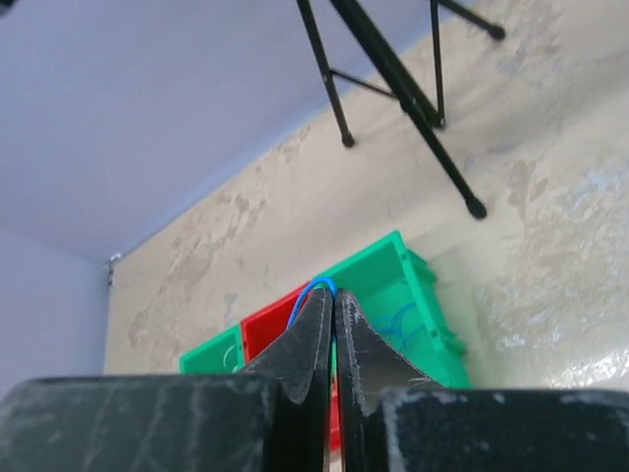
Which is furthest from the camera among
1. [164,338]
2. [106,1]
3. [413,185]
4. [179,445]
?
[164,338]

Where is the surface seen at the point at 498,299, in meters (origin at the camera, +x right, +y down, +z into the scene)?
(0.195, 0.067, 0.466)

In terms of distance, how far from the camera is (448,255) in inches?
20.56

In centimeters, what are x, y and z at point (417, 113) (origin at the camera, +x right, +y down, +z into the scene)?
(10.3, -12.2, 44.8)

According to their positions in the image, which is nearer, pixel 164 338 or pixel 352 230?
pixel 352 230

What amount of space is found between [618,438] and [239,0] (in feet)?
2.38

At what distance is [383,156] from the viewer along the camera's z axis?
644mm

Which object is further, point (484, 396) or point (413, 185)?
point (413, 185)

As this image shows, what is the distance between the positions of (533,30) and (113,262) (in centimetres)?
94.5

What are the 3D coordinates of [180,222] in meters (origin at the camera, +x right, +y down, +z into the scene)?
(-0.267, -0.027, 0.919)

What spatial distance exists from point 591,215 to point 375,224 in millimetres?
259

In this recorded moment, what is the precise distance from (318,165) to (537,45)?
34.6cm

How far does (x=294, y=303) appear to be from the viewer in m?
0.55

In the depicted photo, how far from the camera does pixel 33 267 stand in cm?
94.9

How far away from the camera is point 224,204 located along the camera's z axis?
0.84 m

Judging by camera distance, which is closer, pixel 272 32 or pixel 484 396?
pixel 484 396

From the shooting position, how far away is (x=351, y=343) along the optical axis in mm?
95

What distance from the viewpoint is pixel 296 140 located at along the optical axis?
78.3 centimetres

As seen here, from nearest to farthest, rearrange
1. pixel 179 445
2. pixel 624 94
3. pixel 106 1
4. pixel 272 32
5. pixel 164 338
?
pixel 179 445
pixel 624 94
pixel 106 1
pixel 272 32
pixel 164 338

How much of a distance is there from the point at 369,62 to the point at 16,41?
1.700 ft

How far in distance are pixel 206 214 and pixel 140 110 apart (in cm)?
21.3

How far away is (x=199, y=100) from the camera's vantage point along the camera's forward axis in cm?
76.9

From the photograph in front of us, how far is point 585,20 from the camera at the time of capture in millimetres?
524
